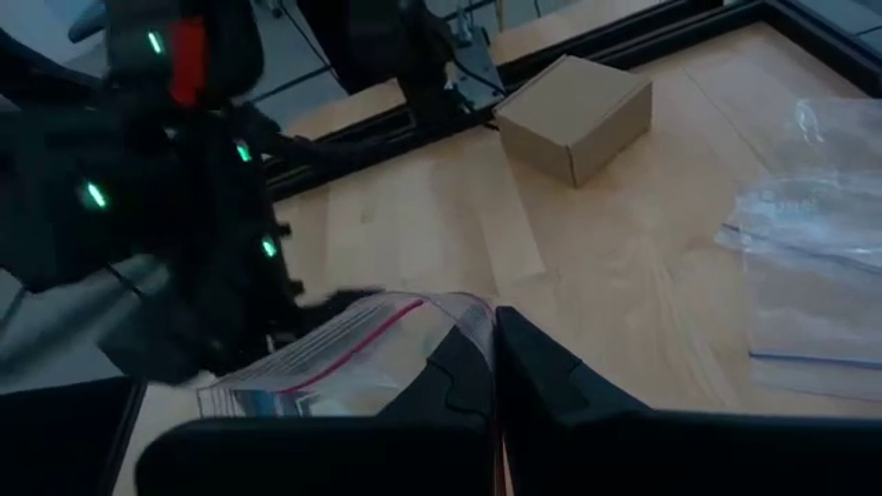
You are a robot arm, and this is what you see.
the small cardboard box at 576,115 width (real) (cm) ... 12.7
